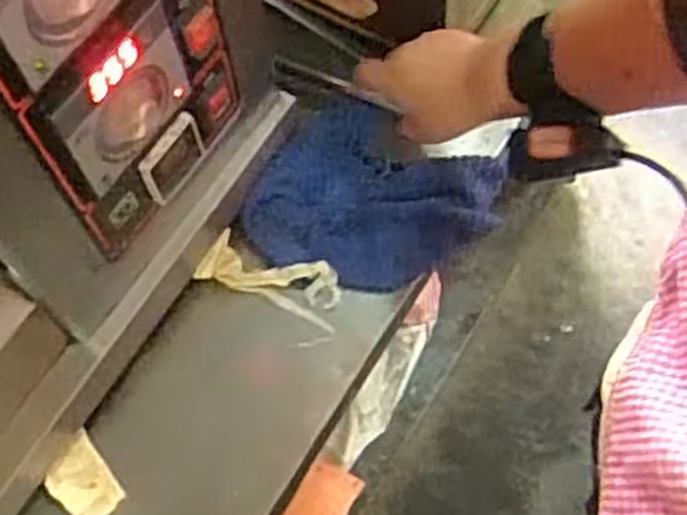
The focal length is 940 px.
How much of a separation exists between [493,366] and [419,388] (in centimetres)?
26.8

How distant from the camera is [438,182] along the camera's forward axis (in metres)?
0.757

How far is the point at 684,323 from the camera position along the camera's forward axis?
1.135 feet

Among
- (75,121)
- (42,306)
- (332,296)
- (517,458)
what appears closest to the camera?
(75,121)

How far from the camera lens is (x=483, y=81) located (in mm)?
652

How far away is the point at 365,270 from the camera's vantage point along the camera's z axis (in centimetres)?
73.5

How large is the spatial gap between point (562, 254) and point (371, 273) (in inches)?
32.76

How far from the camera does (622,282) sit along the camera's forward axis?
1519 millimetres

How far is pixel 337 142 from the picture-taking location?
2.558 feet

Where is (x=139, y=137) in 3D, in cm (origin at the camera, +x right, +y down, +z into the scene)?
(-11.9, -7.0, 54.5)

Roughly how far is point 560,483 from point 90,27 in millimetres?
1098

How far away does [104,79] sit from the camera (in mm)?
500

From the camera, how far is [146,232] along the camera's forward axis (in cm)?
64.2

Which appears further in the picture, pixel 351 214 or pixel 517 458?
pixel 517 458

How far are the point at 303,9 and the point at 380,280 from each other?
264mm

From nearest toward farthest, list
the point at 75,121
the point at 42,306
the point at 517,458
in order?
the point at 75,121, the point at 42,306, the point at 517,458

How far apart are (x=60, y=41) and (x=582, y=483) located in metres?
1.113

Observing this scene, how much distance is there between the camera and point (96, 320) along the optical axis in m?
0.652

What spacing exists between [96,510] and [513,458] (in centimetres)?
82.8

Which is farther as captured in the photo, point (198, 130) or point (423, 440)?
point (423, 440)

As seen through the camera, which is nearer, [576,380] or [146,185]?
[146,185]

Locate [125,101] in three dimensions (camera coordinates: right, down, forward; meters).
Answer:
(-0.121, -0.087, 0.520)

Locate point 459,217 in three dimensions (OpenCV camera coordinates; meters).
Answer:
(0.091, -0.032, 0.745)
